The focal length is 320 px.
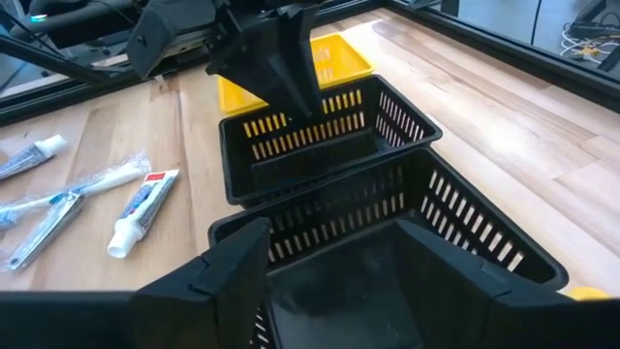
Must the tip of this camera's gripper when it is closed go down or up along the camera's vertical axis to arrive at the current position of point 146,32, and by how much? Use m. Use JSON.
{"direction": "up", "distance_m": 0.093}

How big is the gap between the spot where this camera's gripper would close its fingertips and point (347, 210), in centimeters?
10.9

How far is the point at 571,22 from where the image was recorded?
203.8cm

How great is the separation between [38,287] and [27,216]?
0.105 meters

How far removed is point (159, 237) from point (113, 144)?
0.190 metres

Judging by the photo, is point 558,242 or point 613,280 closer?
point 613,280

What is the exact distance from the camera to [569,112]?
292 millimetres

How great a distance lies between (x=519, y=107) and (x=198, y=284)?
1.151ft

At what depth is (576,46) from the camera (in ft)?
5.996

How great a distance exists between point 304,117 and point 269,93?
3.2 cm

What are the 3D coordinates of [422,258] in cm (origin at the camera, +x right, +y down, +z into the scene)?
(3.0, 2.2, 8.3)

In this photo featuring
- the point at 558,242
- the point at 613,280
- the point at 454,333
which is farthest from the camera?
the point at 558,242

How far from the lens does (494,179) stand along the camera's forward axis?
0.251 meters

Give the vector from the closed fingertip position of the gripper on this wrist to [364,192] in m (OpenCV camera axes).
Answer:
(0.029, -0.008, 0.106)

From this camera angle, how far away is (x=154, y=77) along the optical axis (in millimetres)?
505

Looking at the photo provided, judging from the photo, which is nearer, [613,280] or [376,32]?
[613,280]

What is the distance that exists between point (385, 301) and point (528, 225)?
117mm

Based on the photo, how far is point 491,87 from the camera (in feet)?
1.116

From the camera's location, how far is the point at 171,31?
0.508 ft

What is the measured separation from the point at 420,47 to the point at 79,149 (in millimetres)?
471

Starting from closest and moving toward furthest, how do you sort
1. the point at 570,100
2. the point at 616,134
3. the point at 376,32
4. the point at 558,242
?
the point at 558,242 < the point at 616,134 < the point at 570,100 < the point at 376,32

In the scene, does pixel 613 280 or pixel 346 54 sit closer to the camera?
pixel 613 280

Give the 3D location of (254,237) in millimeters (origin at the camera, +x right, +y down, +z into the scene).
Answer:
(-15, 17, 88)

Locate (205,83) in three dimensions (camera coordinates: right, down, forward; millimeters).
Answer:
(-151, -138, 469)

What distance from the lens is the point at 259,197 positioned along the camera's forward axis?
20.6 cm

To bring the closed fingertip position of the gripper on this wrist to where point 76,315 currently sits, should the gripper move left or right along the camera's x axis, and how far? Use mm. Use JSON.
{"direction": "left", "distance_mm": 36}

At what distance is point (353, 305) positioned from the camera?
0.196m
